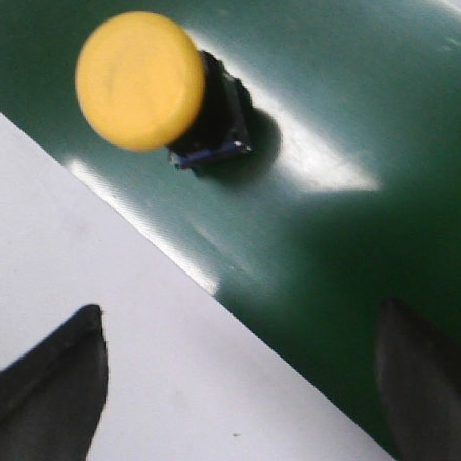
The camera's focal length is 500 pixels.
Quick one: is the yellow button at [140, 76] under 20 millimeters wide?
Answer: no
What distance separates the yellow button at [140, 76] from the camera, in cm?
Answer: 13.6 centimeters
